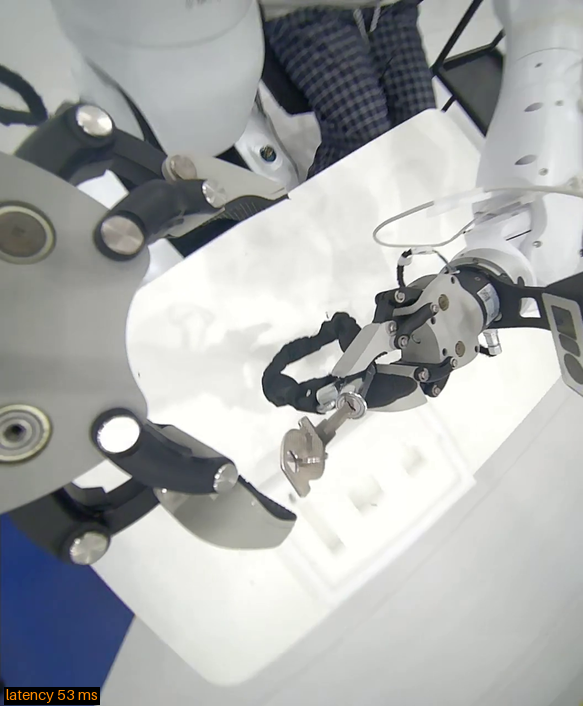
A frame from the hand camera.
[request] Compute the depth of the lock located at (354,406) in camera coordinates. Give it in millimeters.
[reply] ~163mm
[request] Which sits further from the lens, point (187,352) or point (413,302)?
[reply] point (187,352)
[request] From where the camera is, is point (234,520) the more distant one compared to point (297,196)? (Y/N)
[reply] N
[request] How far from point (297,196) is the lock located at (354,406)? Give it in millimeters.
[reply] ~416mm
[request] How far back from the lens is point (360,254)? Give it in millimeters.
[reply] ~462mm
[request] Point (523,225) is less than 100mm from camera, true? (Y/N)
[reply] N
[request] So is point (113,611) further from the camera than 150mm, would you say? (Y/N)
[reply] Y
